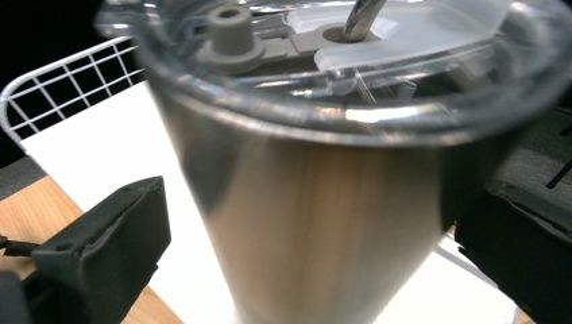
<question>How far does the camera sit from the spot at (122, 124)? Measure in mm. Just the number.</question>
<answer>286</answer>
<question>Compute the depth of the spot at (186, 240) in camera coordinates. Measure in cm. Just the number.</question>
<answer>20.5</answer>
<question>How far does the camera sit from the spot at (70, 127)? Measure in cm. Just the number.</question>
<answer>28.4</answer>
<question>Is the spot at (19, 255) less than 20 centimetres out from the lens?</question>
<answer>no</answer>
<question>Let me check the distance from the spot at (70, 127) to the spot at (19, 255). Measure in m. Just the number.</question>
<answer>0.257</answer>
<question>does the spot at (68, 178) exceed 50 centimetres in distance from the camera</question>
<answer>no</answer>
